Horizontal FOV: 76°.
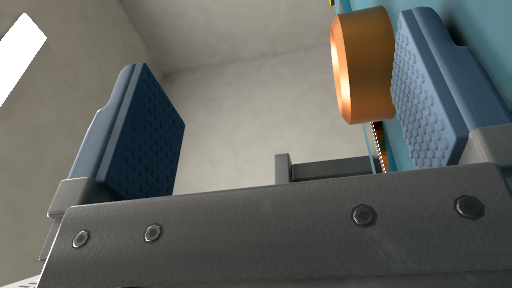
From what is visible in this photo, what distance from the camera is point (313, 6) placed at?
612.4 cm

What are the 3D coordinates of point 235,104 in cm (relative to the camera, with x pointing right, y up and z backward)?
(-39.6, 76.3, -635.1)

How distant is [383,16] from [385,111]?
0.051m

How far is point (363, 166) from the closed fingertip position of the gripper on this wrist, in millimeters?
318

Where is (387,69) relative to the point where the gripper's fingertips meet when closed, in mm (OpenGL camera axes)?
(61, 13, -41)

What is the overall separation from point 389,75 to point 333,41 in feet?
0.199

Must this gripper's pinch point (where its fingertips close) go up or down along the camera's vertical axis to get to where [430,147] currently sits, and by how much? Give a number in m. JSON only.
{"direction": "down", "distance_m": 0.027}

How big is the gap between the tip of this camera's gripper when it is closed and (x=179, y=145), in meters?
0.050

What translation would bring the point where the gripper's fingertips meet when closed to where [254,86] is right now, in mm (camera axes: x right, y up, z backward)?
(-36, 1116, -6401)

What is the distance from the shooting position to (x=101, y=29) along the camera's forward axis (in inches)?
216.15

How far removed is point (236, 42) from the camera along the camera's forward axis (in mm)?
6785

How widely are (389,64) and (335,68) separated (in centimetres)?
6.4

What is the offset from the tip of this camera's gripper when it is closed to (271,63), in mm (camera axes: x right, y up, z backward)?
(315, 1647, -6701)

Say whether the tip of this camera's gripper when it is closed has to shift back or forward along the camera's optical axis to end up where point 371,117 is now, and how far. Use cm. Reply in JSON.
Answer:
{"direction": "forward", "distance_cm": 6.3}

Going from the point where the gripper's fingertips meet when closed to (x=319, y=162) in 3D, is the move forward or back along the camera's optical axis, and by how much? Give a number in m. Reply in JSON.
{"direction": "forward", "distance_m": 0.304}

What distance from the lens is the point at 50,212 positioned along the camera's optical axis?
0.088 metres

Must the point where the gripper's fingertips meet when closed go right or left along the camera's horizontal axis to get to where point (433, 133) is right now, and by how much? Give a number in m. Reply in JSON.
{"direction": "right", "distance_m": 0.041}

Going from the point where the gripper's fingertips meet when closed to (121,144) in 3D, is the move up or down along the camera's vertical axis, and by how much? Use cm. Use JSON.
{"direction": "down", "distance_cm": 2.6}

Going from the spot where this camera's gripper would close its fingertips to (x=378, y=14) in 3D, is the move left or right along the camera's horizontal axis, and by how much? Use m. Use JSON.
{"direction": "right", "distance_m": 0.059}

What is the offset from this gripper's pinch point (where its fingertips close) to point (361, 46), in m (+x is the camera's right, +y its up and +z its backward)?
(0.048, 0.025, -0.043)
